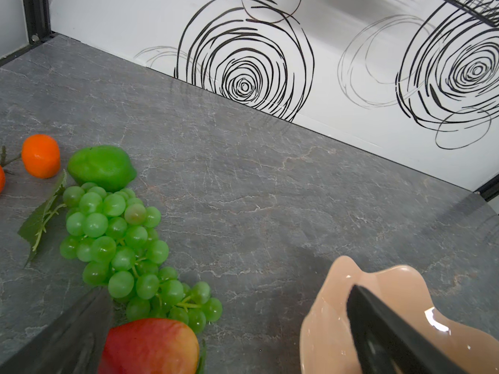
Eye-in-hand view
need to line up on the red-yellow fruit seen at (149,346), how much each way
left by 52 millimeters, down by 92 millimeters
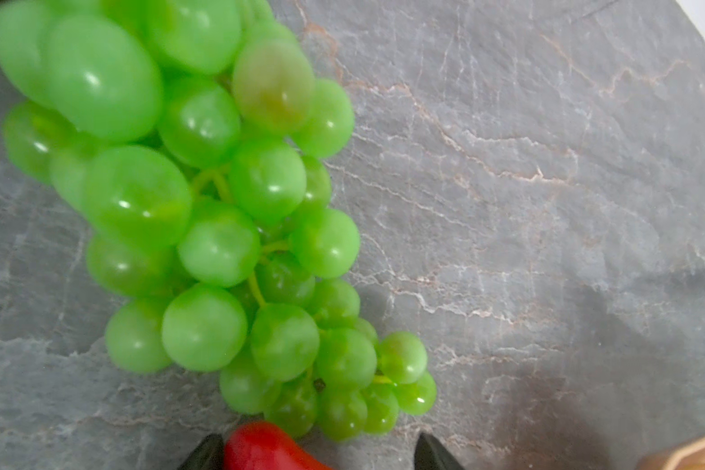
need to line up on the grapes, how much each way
left by 23 millimeters, up by 68 millimeters
